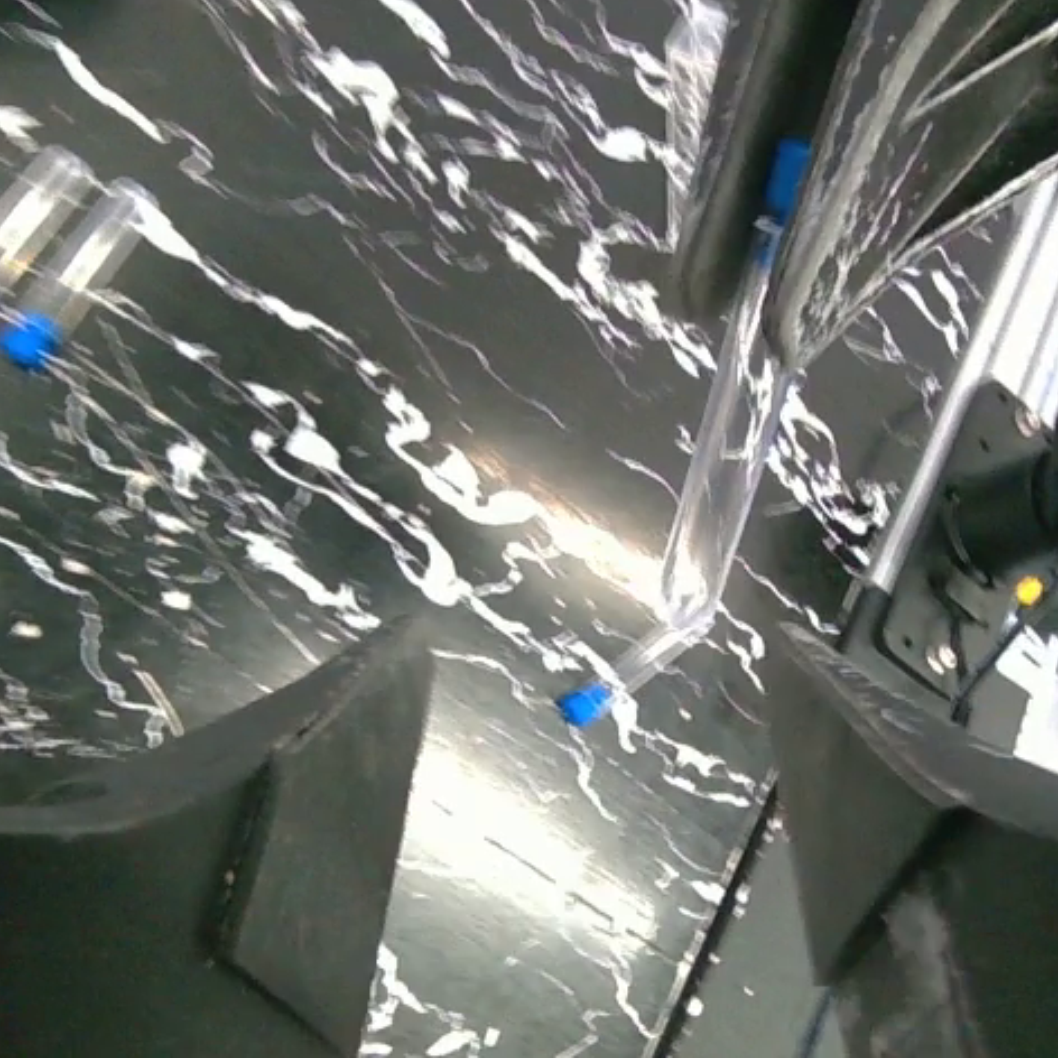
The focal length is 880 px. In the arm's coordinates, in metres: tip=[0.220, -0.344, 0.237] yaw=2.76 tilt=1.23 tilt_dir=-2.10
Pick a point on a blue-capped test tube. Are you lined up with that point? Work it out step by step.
Blue-capped test tube: pixel (25, 218)
Going straight down, the gripper lands at: (372, 746)
Offset right in the picture: about -0.155 m
Offset up in the picture: about 0.194 m
Picture right, in the arm's axes = (cos(yaw), sin(yaw)) = (cos(2.76), sin(2.76)) = (-0.928, 0.372)
Picture up, in the arm's axes = (-sin(yaw), cos(yaw)) = (-0.372, -0.928)
Move = offset right * picture right + offset up * picture up = -0.155 * (-0.928, 0.372) + 0.194 * (-0.372, -0.928) = (0.072, -0.238) m
Target = tip + move = (0.220, -0.344) + (0.072, -0.238) = (0.292, -0.582) m
Distance to move = sqrt(0.072^2 + (-0.238)^2) = 0.249 m
Lined up (within 0.02 m)? 0.249 >= 0.02, so no
